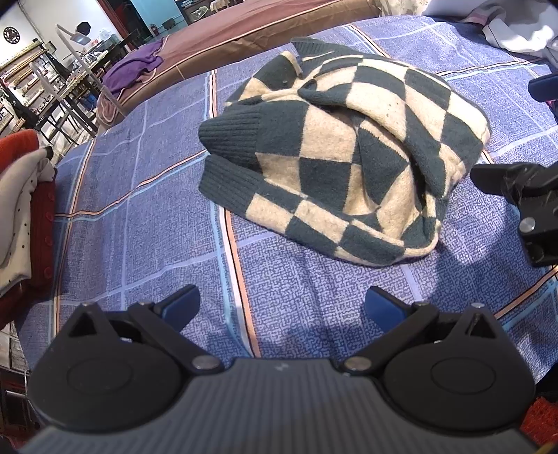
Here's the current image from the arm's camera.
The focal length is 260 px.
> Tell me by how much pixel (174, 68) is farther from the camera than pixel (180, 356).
66.9 cm.
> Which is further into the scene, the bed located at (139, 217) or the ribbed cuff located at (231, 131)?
The bed.
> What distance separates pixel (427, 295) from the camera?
18.7 cm.
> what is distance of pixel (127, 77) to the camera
74.7 cm.
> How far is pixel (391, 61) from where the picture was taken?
24.9 cm.
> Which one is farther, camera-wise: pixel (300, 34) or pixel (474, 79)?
Pixel (300, 34).
